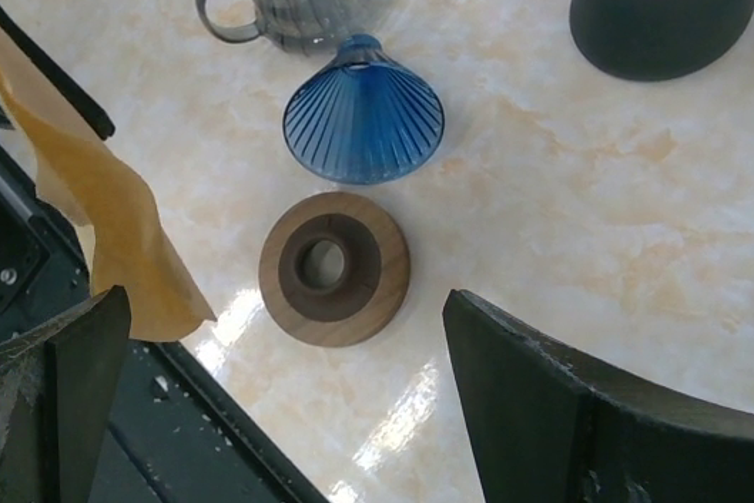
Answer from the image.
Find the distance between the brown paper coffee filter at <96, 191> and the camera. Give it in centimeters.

Close to 15.1 cm.

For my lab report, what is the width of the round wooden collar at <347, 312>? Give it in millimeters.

Around 100 mm across.

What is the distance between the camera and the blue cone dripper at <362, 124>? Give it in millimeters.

I'd say 357 mm.

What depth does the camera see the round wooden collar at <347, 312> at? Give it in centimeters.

Estimated at 34.3 cm.

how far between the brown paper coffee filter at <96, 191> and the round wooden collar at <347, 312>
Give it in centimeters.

21.8 cm or so.

